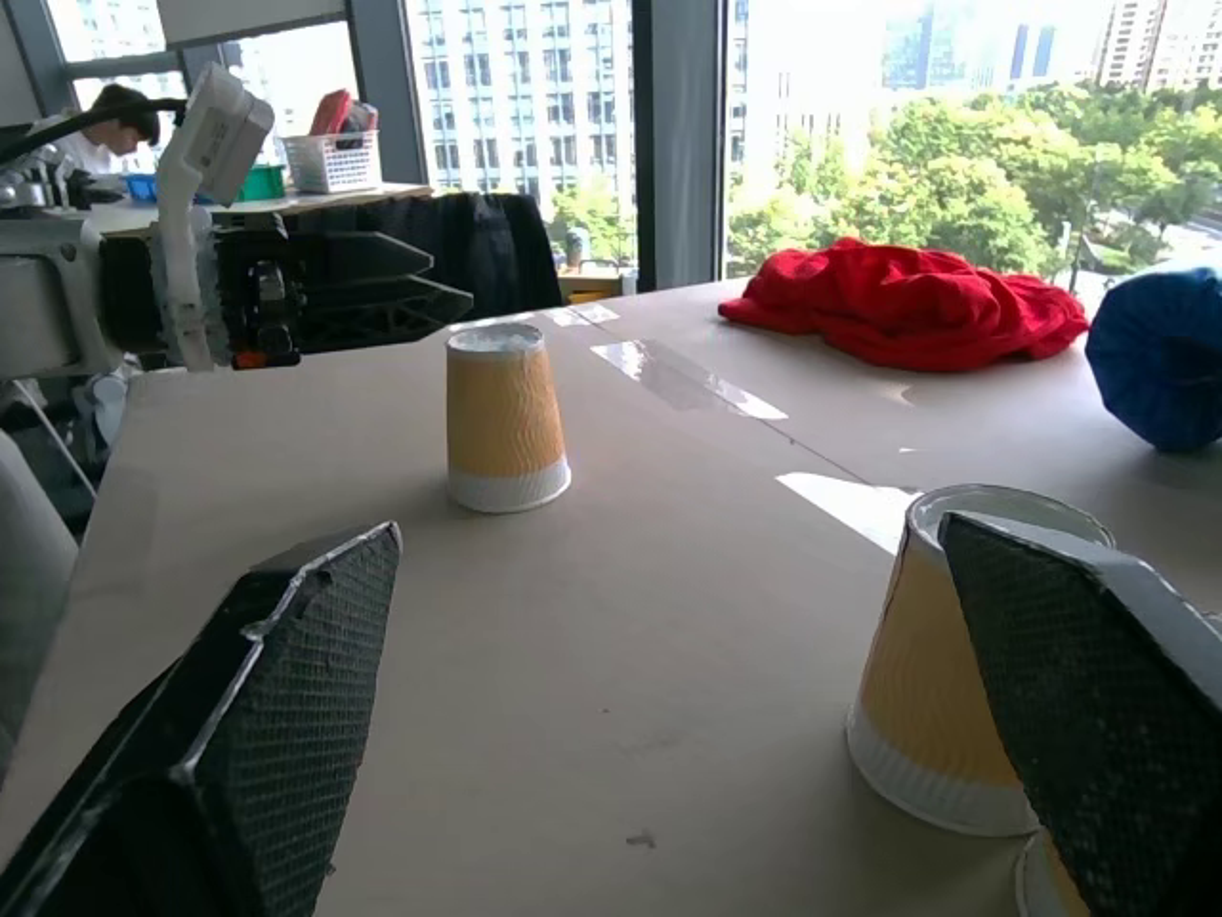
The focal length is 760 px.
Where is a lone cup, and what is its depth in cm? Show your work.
Pixel: (508, 419)
Endpoints: (504, 323), (509, 512)
Span in pixels = sqrt((509 - 504)^2 + (512 - 323)^2) = 189 px
Actual span ≈ 9.8 cm
Distance = focal length * actual span / span in pixels = 760 * 9.8 / 189 = 39.4 cm
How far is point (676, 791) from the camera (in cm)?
23.1
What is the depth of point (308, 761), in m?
0.072
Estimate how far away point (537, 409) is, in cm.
38.2
